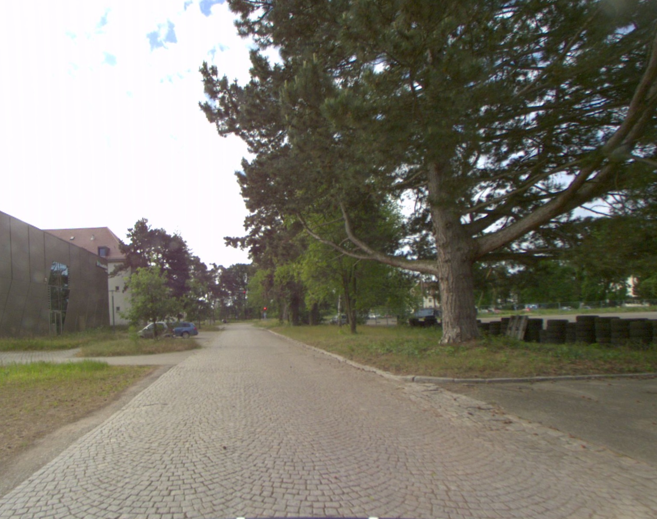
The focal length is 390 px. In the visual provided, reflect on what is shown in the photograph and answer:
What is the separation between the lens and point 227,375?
1099 centimetres

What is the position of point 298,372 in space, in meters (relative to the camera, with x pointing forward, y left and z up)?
(11.38, 0.94, -3.33)

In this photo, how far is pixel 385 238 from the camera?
20.6m

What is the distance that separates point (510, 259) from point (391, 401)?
7.34m

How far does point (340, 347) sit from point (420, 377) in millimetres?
7671

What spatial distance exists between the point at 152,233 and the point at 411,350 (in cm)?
5329

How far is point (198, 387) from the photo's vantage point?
8914mm

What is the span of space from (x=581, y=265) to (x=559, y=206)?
153 cm

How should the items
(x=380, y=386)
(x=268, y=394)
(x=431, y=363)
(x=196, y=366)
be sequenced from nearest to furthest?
(x=268, y=394) → (x=380, y=386) → (x=431, y=363) → (x=196, y=366)

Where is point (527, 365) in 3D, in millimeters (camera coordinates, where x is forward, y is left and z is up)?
(10172, -4486, -2565)

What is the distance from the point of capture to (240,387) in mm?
8848

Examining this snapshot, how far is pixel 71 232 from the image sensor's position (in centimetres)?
6532

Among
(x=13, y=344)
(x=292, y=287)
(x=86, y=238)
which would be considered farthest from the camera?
(x=86, y=238)

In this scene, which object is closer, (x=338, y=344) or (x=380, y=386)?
(x=380, y=386)

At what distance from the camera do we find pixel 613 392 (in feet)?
28.0

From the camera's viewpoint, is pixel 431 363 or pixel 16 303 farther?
pixel 16 303

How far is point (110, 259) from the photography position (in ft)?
195

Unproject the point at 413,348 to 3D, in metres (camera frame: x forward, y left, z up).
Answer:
(13.73, -2.69, -3.02)

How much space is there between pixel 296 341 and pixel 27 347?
1591cm

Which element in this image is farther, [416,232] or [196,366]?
[416,232]

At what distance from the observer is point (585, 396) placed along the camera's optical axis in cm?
817

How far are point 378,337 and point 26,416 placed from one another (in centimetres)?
1690

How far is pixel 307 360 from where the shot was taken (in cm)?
1415
